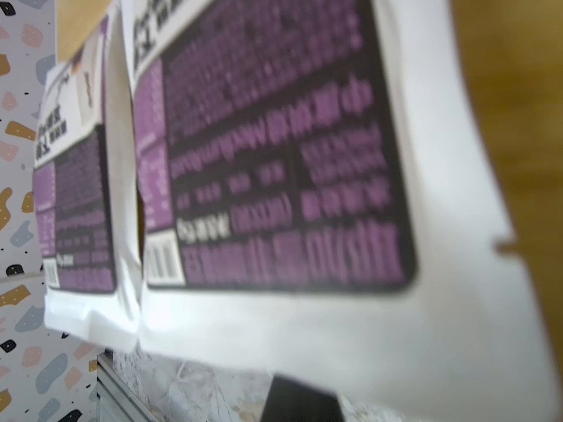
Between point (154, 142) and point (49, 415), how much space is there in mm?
723

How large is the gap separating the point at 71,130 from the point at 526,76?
14.7 centimetres

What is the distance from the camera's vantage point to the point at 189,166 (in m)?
0.066

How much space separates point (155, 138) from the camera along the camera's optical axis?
7.6cm

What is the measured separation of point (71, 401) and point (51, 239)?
62.9 centimetres

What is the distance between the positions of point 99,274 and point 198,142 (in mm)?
73

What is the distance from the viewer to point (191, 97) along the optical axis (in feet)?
0.213

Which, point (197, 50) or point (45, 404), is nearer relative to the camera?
point (197, 50)

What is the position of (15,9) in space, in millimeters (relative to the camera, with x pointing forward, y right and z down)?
(477, -417, -298)

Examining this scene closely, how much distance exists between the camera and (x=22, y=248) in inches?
20.53

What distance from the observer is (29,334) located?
0.541 meters

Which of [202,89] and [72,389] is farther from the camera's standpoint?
[72,389]

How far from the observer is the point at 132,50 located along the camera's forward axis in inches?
3.43

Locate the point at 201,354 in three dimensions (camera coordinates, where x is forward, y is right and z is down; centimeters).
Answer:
(7.2, -1.9, 3.1)

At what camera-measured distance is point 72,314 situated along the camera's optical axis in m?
0.129

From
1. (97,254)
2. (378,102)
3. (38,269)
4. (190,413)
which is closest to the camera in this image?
(378,102)

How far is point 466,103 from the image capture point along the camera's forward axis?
37mm

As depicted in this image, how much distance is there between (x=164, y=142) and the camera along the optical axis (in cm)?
7.2

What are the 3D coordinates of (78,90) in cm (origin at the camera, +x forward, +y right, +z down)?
(11.6, -7.8, -4.4)

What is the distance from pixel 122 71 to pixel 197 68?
2.14 inches

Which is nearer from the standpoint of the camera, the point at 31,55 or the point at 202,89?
the point at 202,89

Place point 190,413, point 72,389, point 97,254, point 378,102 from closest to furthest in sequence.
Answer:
point 378,102
point 97,254
point 190,413
point 72,389

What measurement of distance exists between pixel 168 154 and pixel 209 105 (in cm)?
1.8
